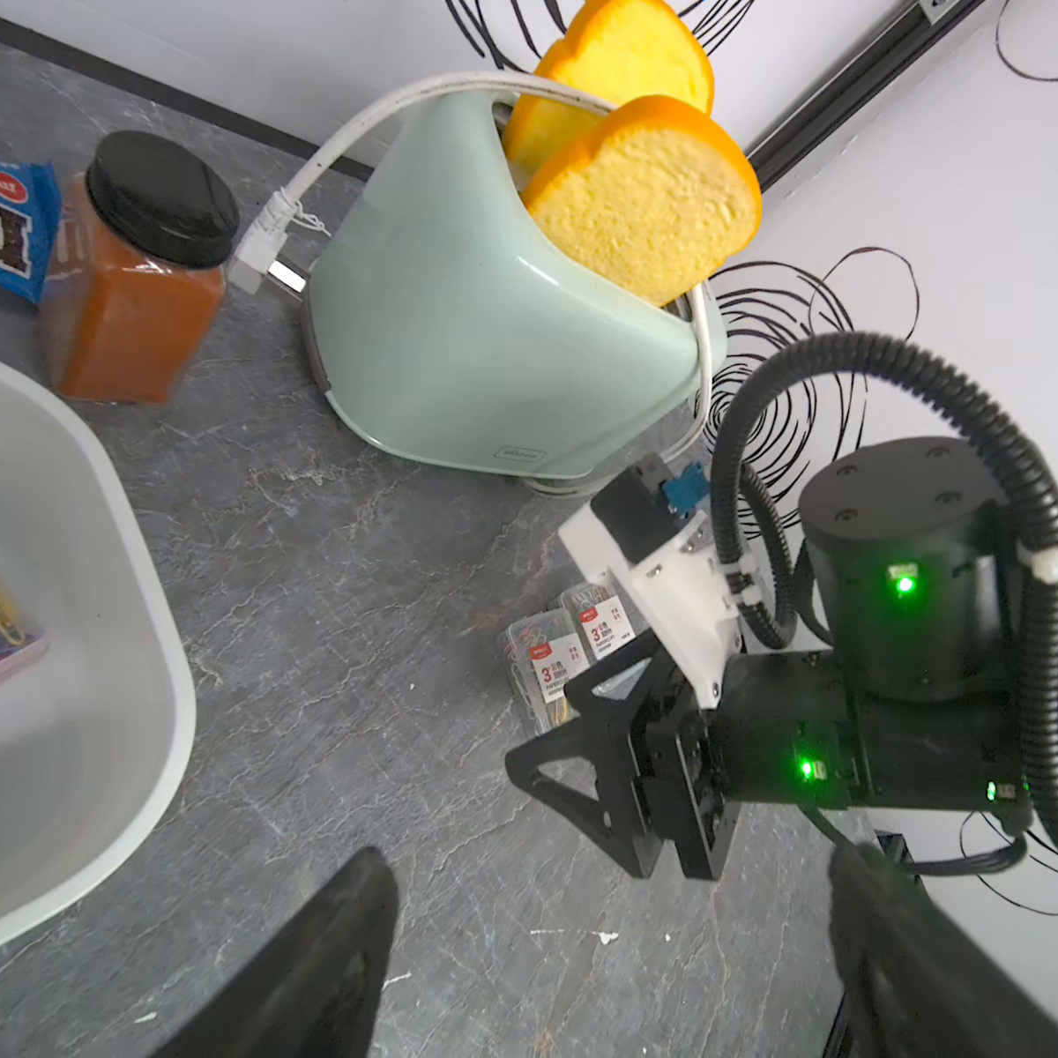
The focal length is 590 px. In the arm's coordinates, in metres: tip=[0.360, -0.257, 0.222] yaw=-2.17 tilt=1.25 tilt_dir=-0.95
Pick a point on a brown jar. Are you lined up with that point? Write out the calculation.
Brown jar: at (138, 274)
Spot straight below the gripper: (186, 941)
Error right in the image: about -0.108 m
Error up in the image: about 0.178 m
Image right, in the arm's axes = (cos(yaw), sin(yaw)) = (cos(-2.17), sin(-2.17)) = (-0.564, -0.826)
Image up, in the arm's axes = (-sin(yaw), cos(yaw)) = (0.826, -0.564)
Move = error right * image right + error up * image up = -0.108 * (-0.564, -0.826) + 0.178 * (0.826, -0.564) = (0.208, -0.011) m
New position = tip + move = (0.360, -0.257) + (0.208, -0.011) = (0.568, -0.268) m
Length of the move = sqrt(0.208^2 + (-0.011)^2) = 0.208 m
Lined up (within 0.02 m)? 0.208 >= 0.02, so no
